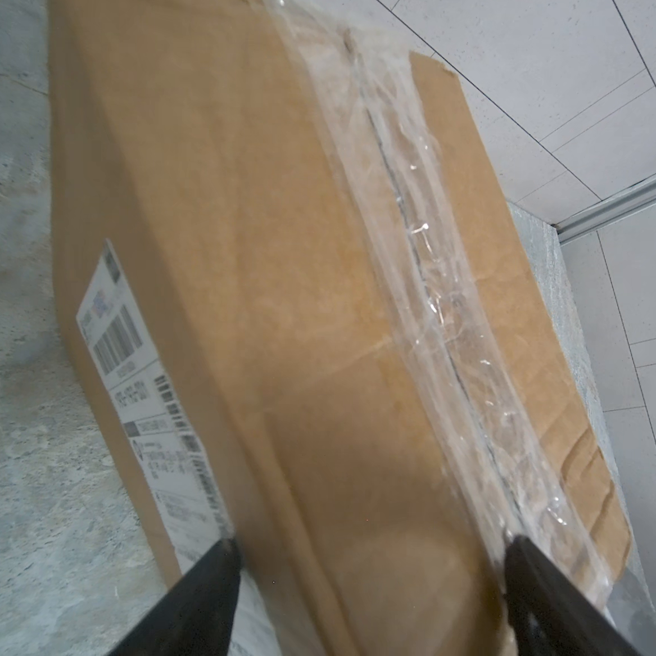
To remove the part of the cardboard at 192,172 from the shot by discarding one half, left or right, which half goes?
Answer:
Left
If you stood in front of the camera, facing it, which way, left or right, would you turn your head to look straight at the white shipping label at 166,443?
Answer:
Right
